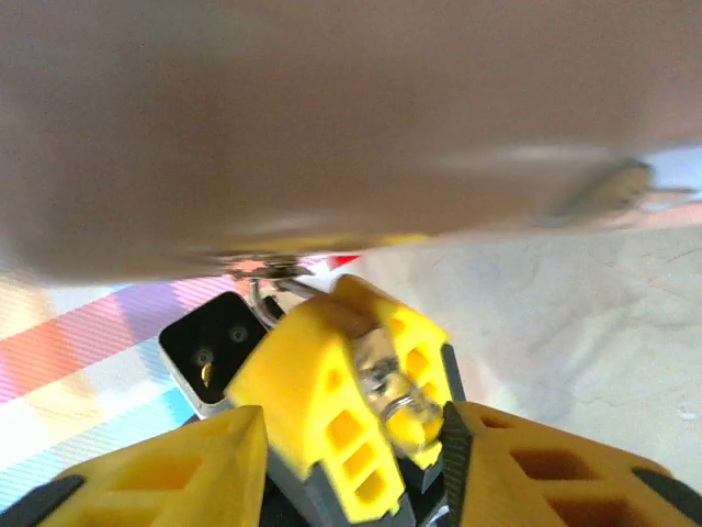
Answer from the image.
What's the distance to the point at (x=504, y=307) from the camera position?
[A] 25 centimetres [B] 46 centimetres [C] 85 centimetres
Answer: [A] 25 centimetres
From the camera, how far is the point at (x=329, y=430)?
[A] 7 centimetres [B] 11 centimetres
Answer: [B] 11 centimetres
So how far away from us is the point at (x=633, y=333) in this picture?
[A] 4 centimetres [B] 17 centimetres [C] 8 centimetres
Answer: [B] 17 centimetres
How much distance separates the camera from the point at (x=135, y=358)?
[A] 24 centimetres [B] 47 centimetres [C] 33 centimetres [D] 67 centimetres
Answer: [D] 67 centimetres
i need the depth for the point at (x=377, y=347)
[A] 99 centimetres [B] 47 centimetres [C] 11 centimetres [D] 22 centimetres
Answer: [C] 11 centimetres
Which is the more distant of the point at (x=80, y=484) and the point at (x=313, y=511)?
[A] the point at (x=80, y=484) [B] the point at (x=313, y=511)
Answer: [B] the point at (x=313, y=511)
